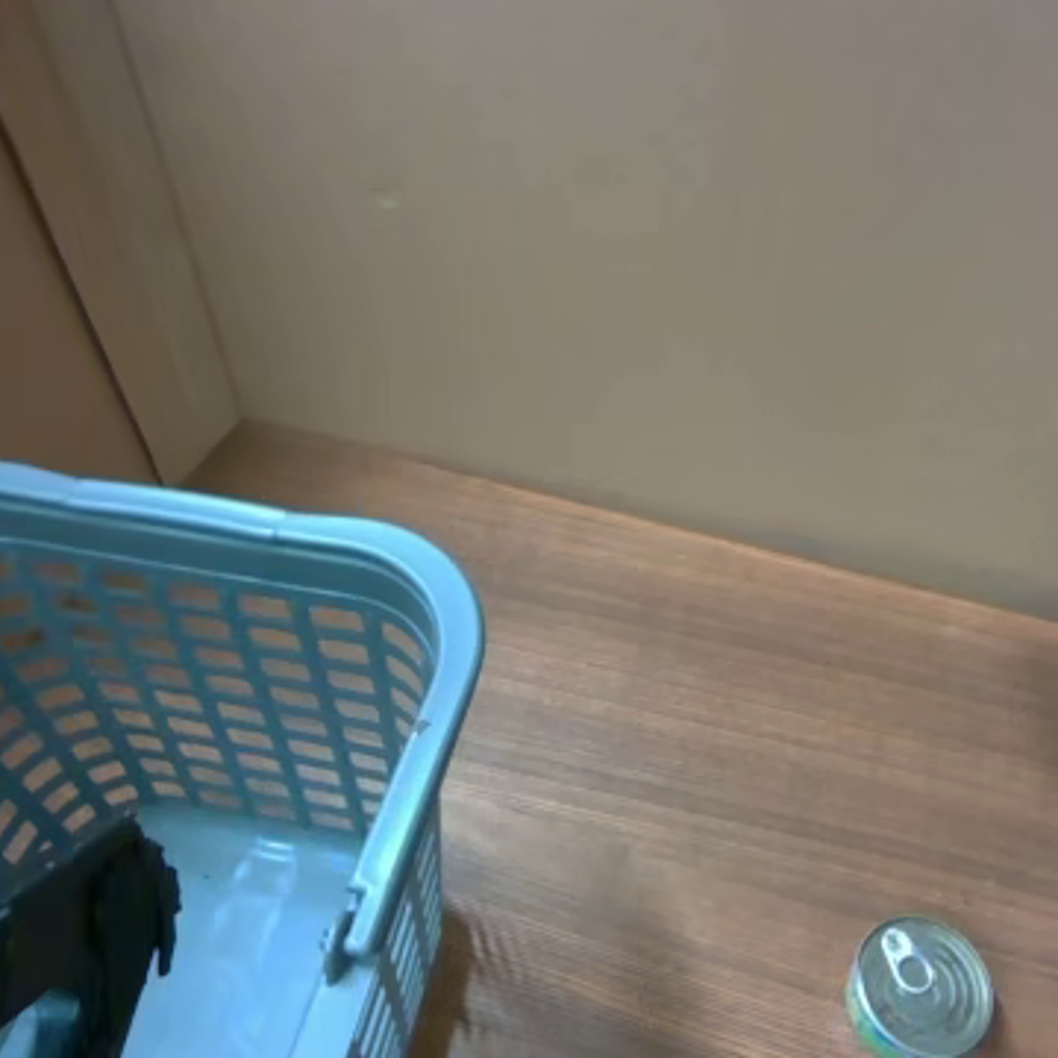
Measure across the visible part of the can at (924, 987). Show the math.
Real span ≈ 7.9 cm
Edges: (847, 987), (991, 987)
Apparent span = 991 − 847 = 144 px
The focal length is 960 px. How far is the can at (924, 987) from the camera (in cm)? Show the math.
Distance from the camera = focal length × real span ÷ apparent span = 960 × 7.9 ÷ 144 = 52.7 cm
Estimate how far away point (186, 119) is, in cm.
68.4
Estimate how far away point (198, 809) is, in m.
0.58
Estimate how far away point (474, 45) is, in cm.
58.3
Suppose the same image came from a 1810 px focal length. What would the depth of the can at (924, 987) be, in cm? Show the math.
Distance from the camera = focal length × real span ÷ apparent span = 1810 × 7.9 ÷ 144 = 99.3 cm
